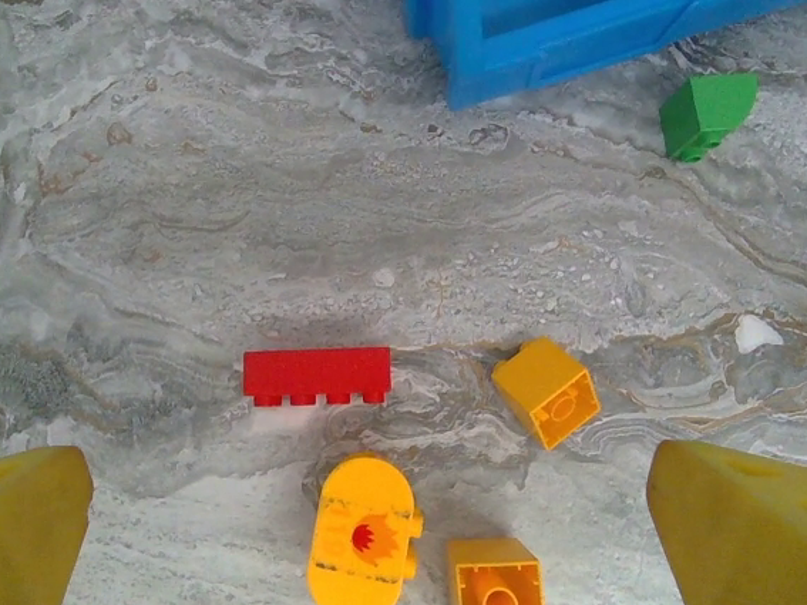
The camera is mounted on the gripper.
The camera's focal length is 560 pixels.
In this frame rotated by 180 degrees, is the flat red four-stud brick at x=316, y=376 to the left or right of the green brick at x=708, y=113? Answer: Right.
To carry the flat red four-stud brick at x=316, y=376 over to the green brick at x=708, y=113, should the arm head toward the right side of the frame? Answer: Yes.
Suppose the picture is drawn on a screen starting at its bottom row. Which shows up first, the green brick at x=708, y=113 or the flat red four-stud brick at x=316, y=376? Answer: The flat red four-stud brick.
